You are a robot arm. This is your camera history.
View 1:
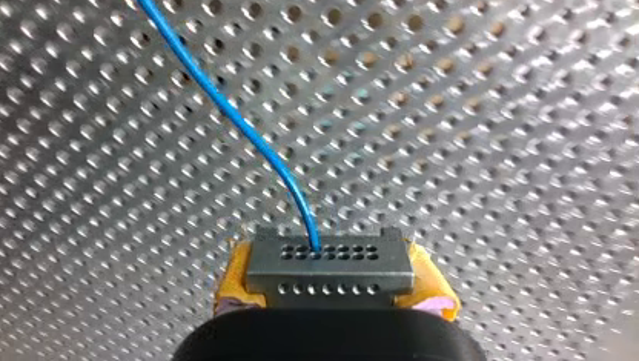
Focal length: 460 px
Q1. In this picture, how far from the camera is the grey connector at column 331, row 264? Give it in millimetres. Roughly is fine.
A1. Approximately 114 mm.

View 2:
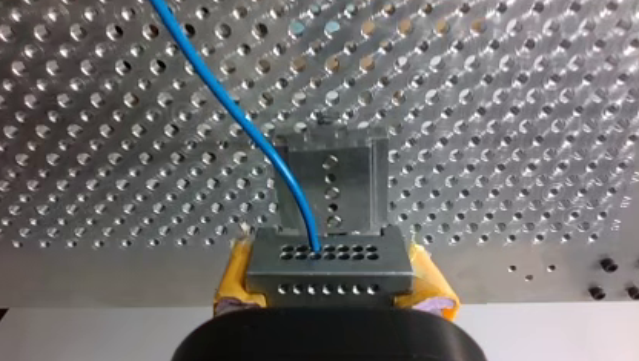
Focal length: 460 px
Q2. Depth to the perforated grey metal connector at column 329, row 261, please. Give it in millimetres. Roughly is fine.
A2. Approximately 116 mm.

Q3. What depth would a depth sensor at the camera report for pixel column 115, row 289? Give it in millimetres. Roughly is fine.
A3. Its depth is about 366 mm.

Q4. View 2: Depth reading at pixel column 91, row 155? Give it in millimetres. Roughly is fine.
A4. Its depth is about 301 mm.

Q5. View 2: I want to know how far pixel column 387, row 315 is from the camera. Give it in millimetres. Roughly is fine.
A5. Approximately 84 mm.

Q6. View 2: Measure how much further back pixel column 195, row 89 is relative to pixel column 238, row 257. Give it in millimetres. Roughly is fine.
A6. 152 mm farther.

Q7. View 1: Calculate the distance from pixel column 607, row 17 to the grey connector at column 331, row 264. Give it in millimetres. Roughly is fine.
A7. 196 mm or so.

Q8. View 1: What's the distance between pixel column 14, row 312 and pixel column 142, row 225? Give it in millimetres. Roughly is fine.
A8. Roughly 167 mm in a straight line.

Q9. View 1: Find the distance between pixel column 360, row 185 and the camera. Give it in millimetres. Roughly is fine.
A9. The depth is 284 mm.

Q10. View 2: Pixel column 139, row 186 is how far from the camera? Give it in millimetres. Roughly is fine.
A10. About 314 mm from the camera.

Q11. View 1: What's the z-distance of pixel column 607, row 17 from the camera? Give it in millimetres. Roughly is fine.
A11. Depth: 220 mm.

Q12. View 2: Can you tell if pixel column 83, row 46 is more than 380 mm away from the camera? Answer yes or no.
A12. no

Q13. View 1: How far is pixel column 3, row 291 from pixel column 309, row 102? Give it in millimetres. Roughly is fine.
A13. Roughly 301 mm.

